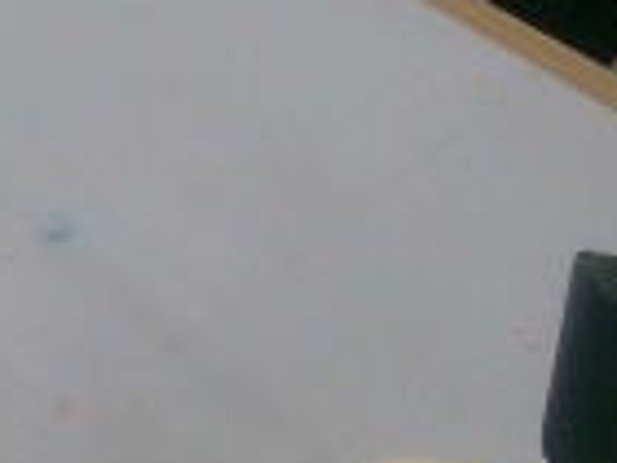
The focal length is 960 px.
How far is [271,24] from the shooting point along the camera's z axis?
0.40 m

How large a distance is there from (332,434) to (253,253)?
64 millimetres

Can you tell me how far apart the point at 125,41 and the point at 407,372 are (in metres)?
0.16

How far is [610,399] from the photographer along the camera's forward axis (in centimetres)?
9.3

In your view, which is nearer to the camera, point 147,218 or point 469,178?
point 147,218

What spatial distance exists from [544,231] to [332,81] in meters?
0.10

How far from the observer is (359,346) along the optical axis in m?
0.26

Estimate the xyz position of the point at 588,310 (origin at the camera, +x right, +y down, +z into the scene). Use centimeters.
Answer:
(2.6, 0.8, 9.6)

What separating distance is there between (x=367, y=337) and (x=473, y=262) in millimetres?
63

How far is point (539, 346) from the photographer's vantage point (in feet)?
0.97

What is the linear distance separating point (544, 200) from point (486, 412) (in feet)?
0.41

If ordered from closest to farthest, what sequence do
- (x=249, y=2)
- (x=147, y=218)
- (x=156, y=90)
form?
(x=147, y=218), (x=156, y=90), (x=249, y=2)

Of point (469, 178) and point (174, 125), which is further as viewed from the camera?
point (469, 178)

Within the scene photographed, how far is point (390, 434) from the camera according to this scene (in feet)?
0.79

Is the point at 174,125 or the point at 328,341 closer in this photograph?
the point at 328,341

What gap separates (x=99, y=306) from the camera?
236 millimetres

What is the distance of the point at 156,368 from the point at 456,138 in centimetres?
18.6

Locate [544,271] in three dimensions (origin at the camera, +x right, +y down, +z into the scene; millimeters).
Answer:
(74, 13, 328)

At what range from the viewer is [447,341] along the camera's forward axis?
27.9 cm

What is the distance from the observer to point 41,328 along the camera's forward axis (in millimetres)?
222

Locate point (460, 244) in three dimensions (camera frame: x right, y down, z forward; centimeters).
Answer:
(4.7, 0.5, 32.1)

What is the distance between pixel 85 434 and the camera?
0.20 metres

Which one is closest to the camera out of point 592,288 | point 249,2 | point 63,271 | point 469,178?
point 592,288
